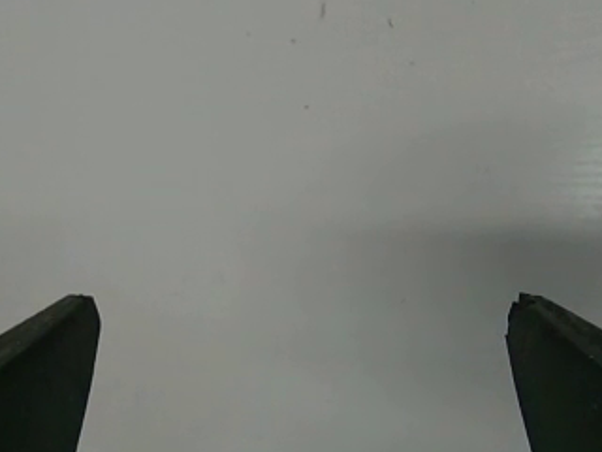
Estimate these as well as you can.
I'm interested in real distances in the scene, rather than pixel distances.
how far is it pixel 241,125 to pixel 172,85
54 millimetres
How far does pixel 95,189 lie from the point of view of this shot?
456 millimetres
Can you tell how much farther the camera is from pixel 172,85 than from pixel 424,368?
70 millimetres
